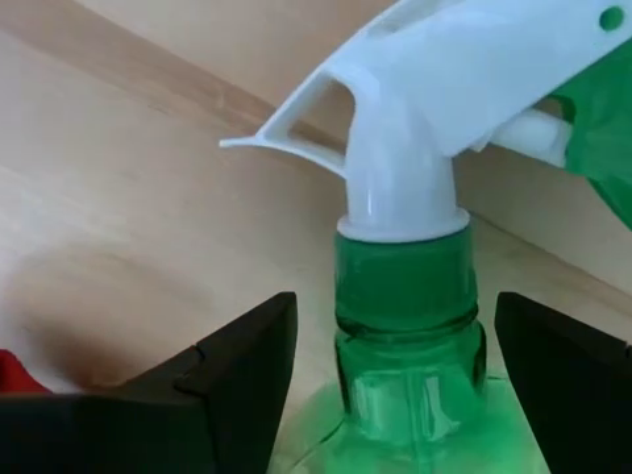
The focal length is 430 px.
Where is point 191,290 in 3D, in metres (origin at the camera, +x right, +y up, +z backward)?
(-0.039, -0.017, -0.140)

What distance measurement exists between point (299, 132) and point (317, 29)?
2.3cm

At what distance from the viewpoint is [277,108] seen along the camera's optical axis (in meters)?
0.102

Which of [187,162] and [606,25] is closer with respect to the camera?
[606,25]

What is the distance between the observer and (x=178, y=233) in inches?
5.05

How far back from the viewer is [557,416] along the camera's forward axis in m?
0.075

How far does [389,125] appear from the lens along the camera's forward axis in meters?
0.078

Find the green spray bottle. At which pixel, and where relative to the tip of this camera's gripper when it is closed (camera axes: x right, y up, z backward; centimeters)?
[400,316], offset (-0.5, 0.4, 2.4)

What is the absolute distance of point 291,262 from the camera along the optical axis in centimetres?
12.8

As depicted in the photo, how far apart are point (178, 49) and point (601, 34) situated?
0.279ft

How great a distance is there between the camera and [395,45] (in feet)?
0.247

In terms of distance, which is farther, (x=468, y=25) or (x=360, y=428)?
(x=360, y=428)

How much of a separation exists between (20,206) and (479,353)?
132 mm

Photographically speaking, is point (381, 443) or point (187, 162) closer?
point (381, 443)

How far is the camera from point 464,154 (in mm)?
101

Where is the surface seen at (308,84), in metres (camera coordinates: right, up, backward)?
(-0.001, 0.032, -0.091)

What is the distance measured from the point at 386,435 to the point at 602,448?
43 millimetres

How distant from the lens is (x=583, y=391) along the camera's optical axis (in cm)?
6.6
